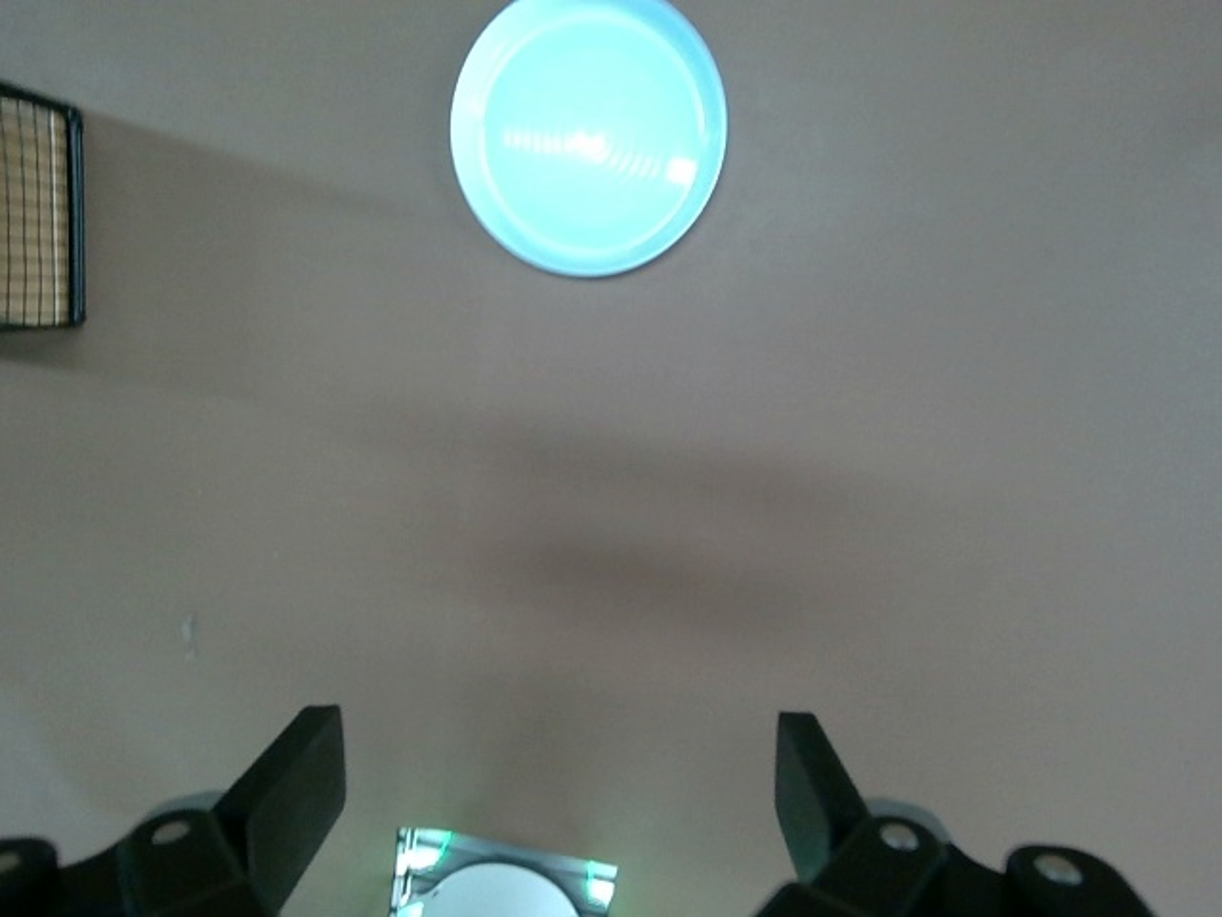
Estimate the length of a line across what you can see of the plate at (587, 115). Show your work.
Physical size ≈ 18.5 cm
Edges: (451, 138), (724, 138)
Size in pixels = 724 - 451 = 273 px
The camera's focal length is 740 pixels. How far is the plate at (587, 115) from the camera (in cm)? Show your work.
Distance = focal length * physical size / size in pixels = 740 * 18.5 / 273 = 50.1 cm
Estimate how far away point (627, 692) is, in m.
0.60
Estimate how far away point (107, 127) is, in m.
0.53
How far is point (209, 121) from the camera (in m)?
0.52
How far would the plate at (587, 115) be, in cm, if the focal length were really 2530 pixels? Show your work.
Distance = focal length * physical size / size in pixels = 2530 * 18.5 / 273 = 171.4 cm
